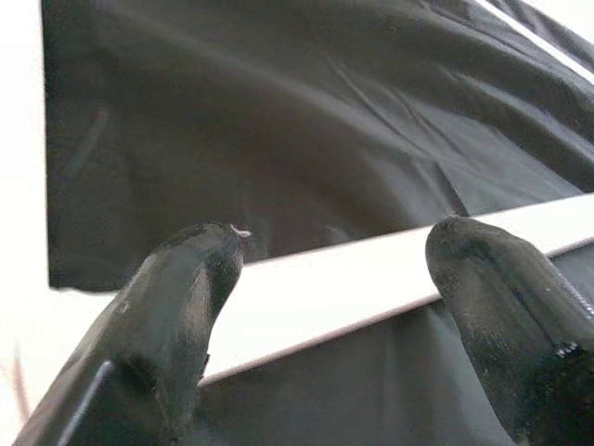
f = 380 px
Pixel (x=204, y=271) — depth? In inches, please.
Around 2.9 inches
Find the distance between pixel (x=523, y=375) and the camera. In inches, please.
Around 2.5 inches
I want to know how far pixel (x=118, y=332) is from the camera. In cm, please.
Around 5.8 centimetres
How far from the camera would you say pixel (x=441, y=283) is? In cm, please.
Around 9.4 centimetres
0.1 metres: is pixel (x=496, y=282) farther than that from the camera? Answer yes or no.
No
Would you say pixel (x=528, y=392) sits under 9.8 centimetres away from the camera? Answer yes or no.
Yes
